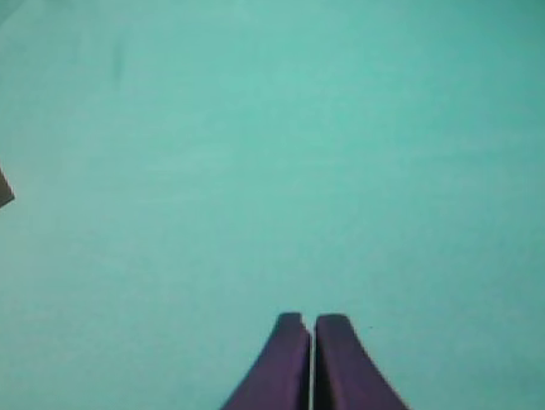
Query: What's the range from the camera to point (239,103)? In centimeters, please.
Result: 42.4 cm
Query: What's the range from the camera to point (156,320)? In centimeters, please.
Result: 29.0 cm
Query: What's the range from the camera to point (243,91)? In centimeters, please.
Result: 43.6 cm
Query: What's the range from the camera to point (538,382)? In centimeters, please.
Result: 23.8 cm
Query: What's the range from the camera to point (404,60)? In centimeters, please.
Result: 44.4 cm
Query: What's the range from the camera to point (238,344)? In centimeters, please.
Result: 27.2 cm
